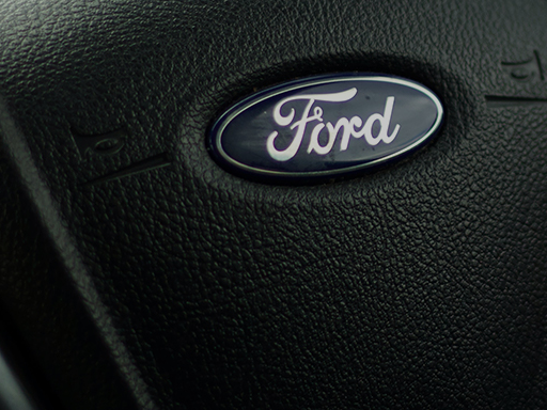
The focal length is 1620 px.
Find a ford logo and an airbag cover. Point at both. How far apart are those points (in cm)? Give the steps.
Ford logo: at (326, 126), depth ~ 37.9 cm
Airbag cover: at (269, 295), depth ~ 36.7 cm
Gap across the image ~ 4.0 cm
Depth gap = 37.9 - 36.7 = 1.2 cm
Straight-line distance = sqrt(gap across the image**2 + depth gap**2) = sqrt(4.0**2 + 1.2**2) = 4.2 cm
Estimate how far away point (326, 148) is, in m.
0.378
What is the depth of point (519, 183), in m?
0.394
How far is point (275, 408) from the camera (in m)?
0.365
